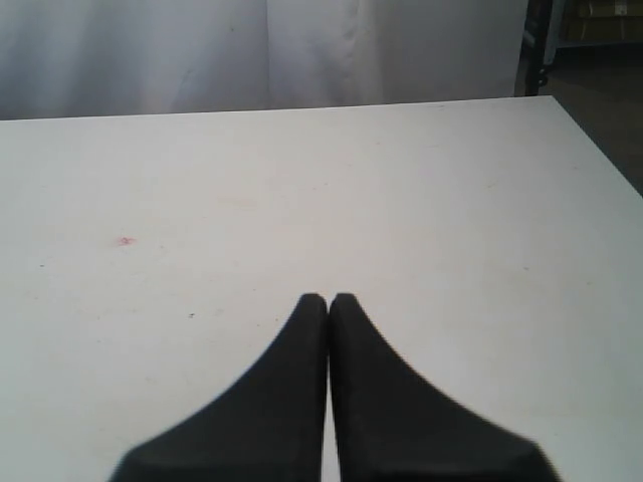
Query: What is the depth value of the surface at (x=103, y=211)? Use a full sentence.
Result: From the lens, the surface at (x=103, y=211) is about 19.6 inches away.
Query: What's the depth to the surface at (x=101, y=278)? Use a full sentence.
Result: The surface at (x=101, y=278) lies at roughly 16.4 inches from the camera.
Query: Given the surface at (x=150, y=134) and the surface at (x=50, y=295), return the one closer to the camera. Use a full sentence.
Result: Between the surface at (x=150, y=134) and the surface at (x=50, y=295), the one closer to the camera is the surface at (x=50, y=295).
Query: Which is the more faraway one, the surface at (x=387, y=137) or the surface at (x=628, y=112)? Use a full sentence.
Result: Comparing the surface at (x=387, y=137) with the surface at (x=628, y=112), the object at greater depth is the surface at (x=628, y=112).
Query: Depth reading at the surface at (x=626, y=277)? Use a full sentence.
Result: In camera coordinates, the surface at (x=626, y=277) has a depth of 15.0 inches.
